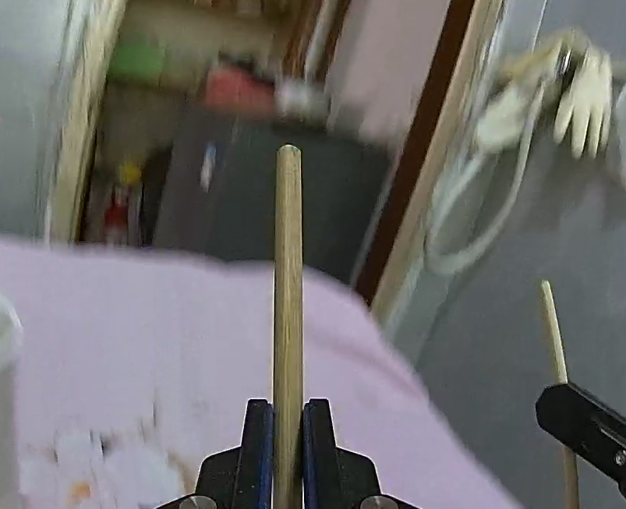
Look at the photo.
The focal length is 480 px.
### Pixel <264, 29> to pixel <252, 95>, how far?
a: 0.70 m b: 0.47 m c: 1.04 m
b: 0.47 m

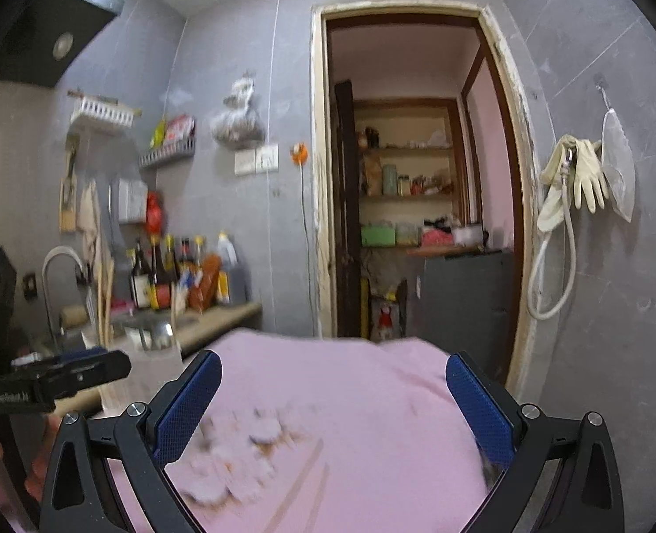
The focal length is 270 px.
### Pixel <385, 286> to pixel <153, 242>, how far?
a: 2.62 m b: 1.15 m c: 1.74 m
c: 1.74 m

